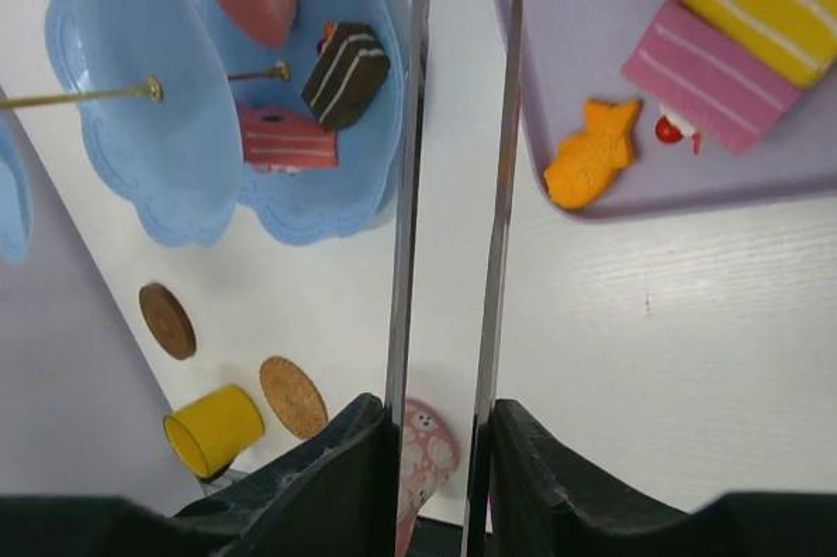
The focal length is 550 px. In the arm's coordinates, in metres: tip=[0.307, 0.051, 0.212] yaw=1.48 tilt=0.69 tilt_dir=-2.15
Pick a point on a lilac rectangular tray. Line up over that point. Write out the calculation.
Lilac rectangular tray: pixel (836, 141)
Where the gripper would land: (663, 209)
Offset right in the image ≈ 0.062 m
Offset up in the image ≈ 0.042 m
Image right, in the arm's axes = (cos(yaw), sin(yaw)) = (cos(1.48), sin(1.48)) = (0.091, 0.996)
Image up, in the arm's axes = (-sin(yaw), cos(yaw)) = (-0.996, 0.091)
Move = offset right * image right + offset up * image up = 0.062 * (0.091, 0.996) + 0.042 * (-0.996, 0.091) = (-0.036, 0.066) m
New position = tip + move = (0.307, 0.051) + (-0.036, 0.066) = (0.271, 0.117) m
Length of the move = sqrt((-0.036)^2 + 0.066^2) = 0.075 m
Lined up to begin with (within 0.02 m)? 0.075 >= 0.02, so no
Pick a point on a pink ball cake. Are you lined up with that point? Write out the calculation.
Pink ball cake: pixel (685, 63)
Where the gripper would land: (663, 209)
Offset right in the image ≈ 0.002 m
Offset up in the image ≈ 0.069 m
Image right, in the arm's axes = (cos(yaw), sin(yaw)) = (cos(1.48), sin(1.48)) = (0.091, 0.996)
Image up, in the arm's axes = (-sin(yaw), cos(yaw)) = (-0.996, 0.091)
Move = offset right * image right + offset up * image up = 0.002 * (0.091, 0.996) + 0.069 * (-0.996, 0.091) = (-0.069, 0.008) m
New position = tip + move = (0.307, 0.051) + (-0.069, 0.008) = (0.238, 0.059) m
Length of the move = sqrt((-0.069)^2 + 0.008^2) = 0.069 m
Lined up (within 0.02 m)? 0.069 >= 0.02, so no
